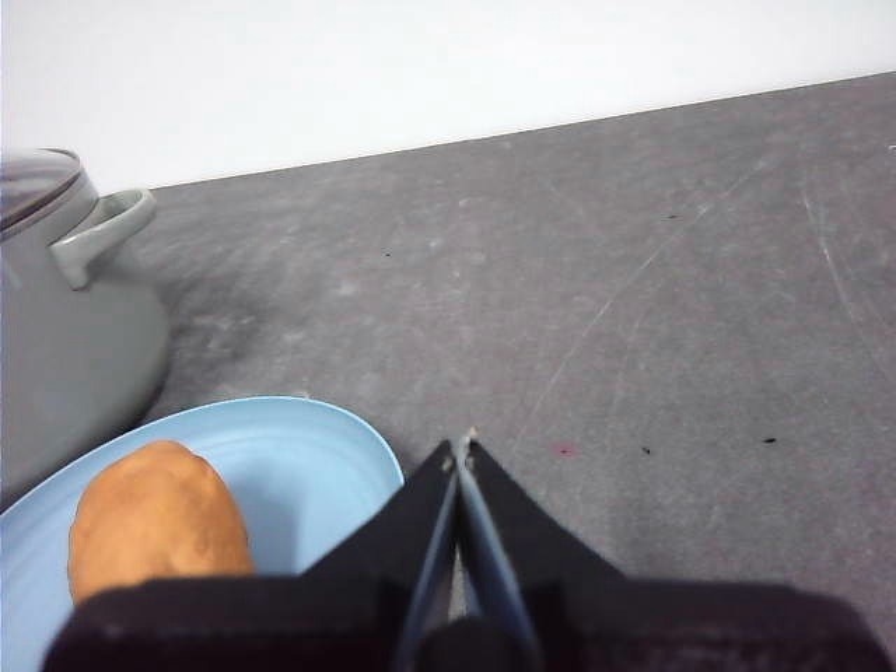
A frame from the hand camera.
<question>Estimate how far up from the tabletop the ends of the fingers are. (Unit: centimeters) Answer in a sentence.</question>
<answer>The fingertips are 12.1 centimetres off the tabletop.</answer>
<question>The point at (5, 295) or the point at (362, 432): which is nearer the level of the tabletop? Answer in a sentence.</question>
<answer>The one that's lower is the point at (362, 432).</answer>
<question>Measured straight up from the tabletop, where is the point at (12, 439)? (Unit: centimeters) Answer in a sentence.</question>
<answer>Relative to the tabletop, the height of the point at (12, 439) is 5.4 centimetres.</answer>
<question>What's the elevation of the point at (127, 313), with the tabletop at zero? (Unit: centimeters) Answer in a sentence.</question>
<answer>The point at (127, 313) is 6.7 centimetres above the tabletop.</answer>
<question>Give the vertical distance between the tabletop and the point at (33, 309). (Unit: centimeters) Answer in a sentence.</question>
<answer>The point at (33, 309) is 9.9 centimetres above the tabletop.</answer>
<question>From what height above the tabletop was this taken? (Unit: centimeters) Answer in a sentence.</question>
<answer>The camera is 21.5 centimetres above the tabletop.</answer>
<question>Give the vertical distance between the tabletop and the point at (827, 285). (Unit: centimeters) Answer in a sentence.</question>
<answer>Relative to the tabletop, the height of the point at (827, 285) is 0.0 centimetres.</answer>
